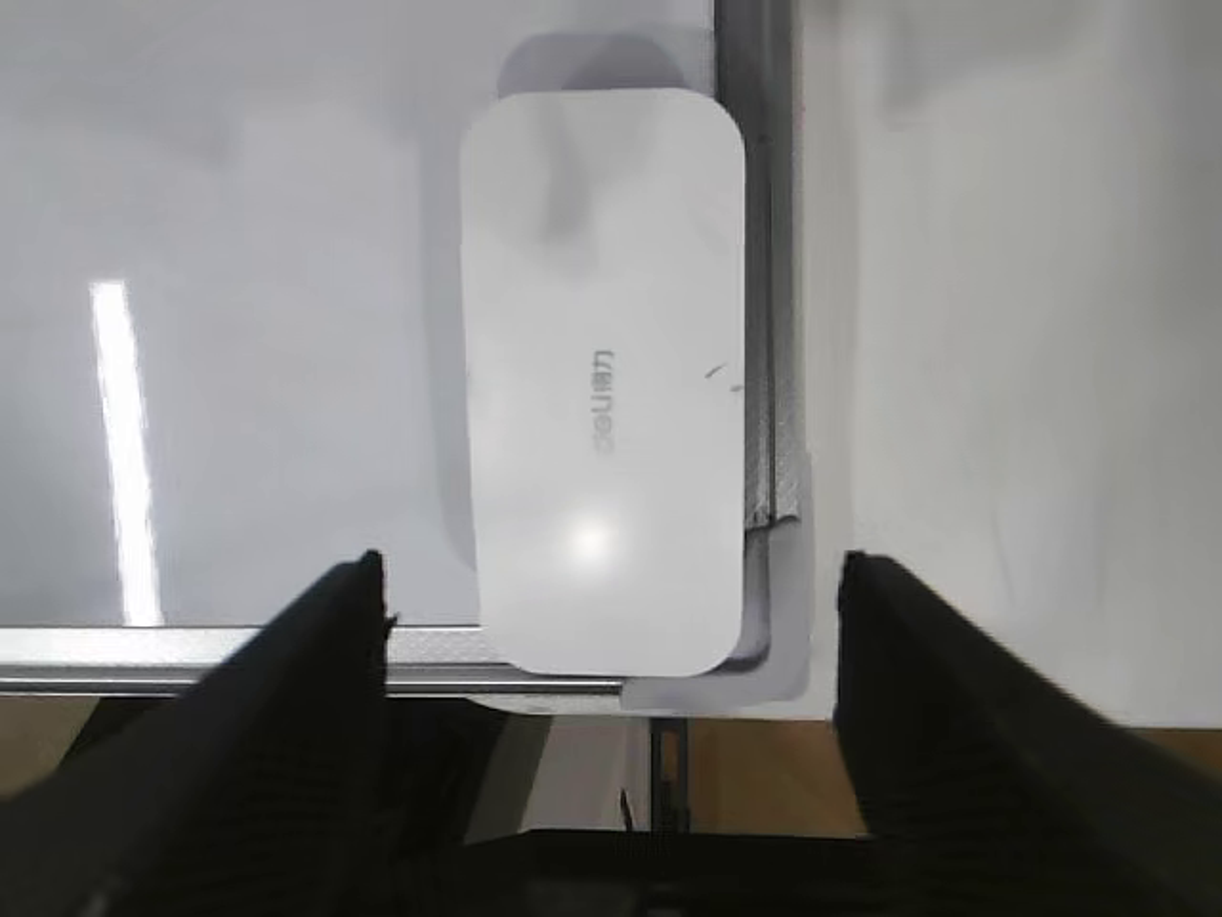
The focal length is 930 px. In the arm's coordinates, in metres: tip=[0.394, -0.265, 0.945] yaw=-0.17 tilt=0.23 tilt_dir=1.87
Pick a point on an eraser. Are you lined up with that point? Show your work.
Eraser: at (602, 384)
Where the gripper would land: (641, 448)
Error right in the image ≈ -0.009 m
Error up in the image ≈ 0.015 m
Image right, in the arm's axes = (cos(yaw), sin(yaw)) = (cos(-0.17), sin(-0.17)) = (0.986, -0.169)
Image up, in the arm's axes = (-sin(yaw), cos(yaw)) = (0.169, 0.986)
Move = error right · image right + error up · image up = -0.009 · (0.986, -0.169) + 0.015 · (0.169, 0.986) = (-0.006, 0.016) m
Target = tip + move = (0.394, -0.265) + (-0.006, 0.016) = (0.388, -0.249) m
Distance to move = √((-0.006)² + 0.016²) = 0.017 m
Lined up (within 0.02 m)? 0.017 < 0.02, so yes
